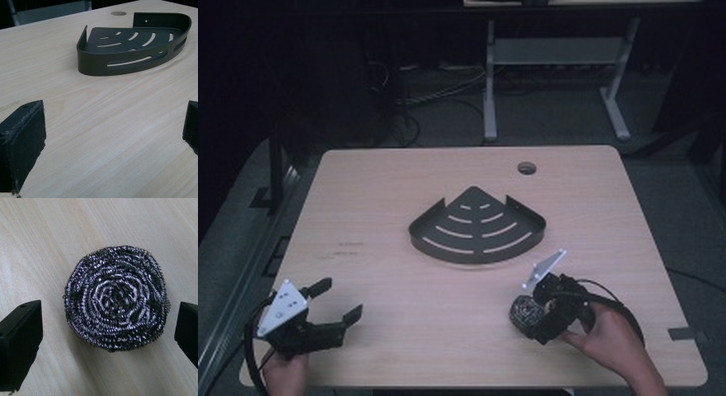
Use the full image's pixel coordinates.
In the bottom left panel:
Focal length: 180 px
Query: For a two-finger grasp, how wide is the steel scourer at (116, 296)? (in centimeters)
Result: 5.4 cm
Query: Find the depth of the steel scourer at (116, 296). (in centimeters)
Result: 9.1 cm
